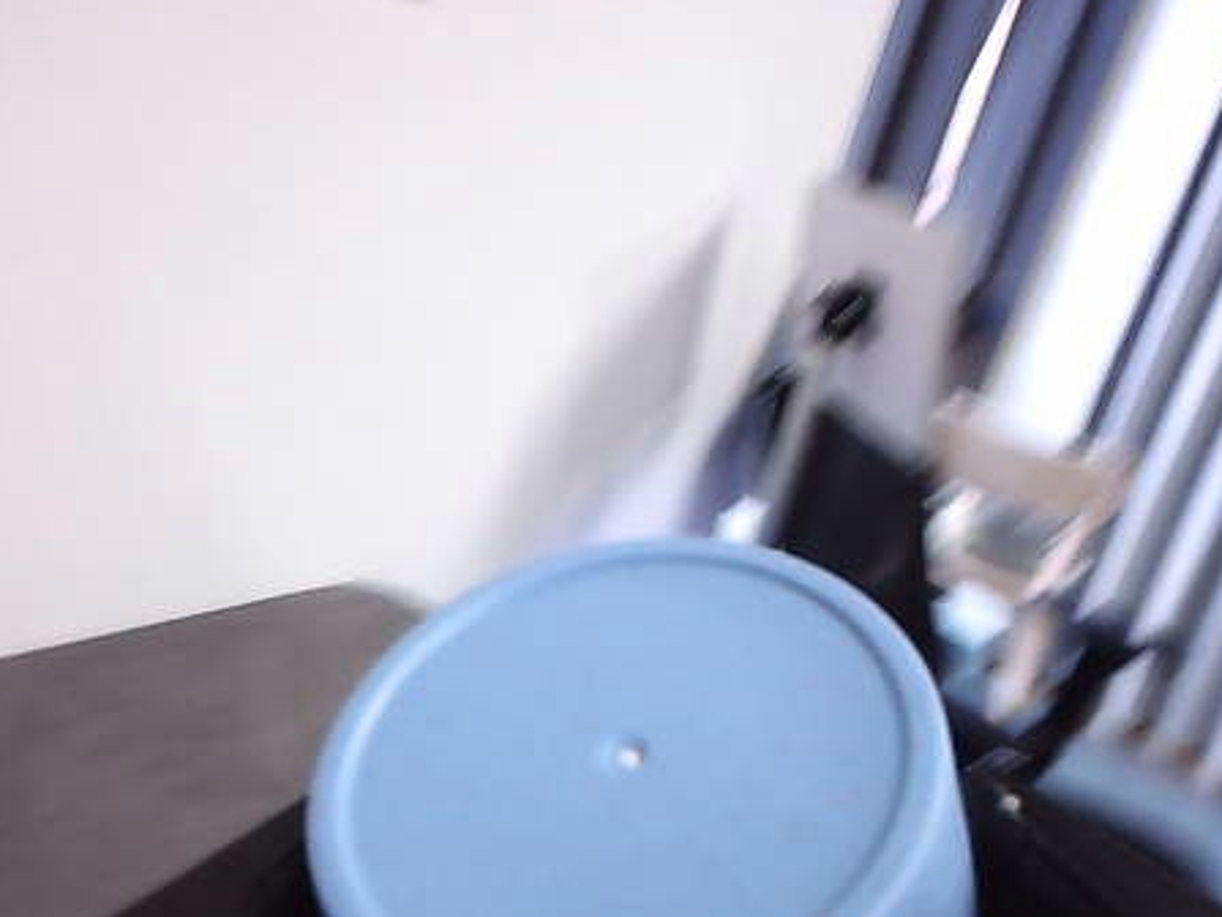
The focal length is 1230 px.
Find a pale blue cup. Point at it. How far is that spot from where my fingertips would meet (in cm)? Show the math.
Where the fingertips would meet: pixel (663, 811), depth ≈ 13.3 cm
Pale blue cup: pixel (639, 861), depth ≈ 9.6 cm
Ahead = object depth - fingertip depth = 9.6 - 13.3 = -3.7 cm
Right of the fingertips ≈ -0.2 cm
Down from the fingertips ≈ -0.4 cm
Distance = √(ahead² + right² + down²) = √((-3.7)² + (-0.2)² + (-0.4)²) = 3.7 cm
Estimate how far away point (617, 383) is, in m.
1.262
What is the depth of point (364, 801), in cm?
10.4
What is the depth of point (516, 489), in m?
1.195
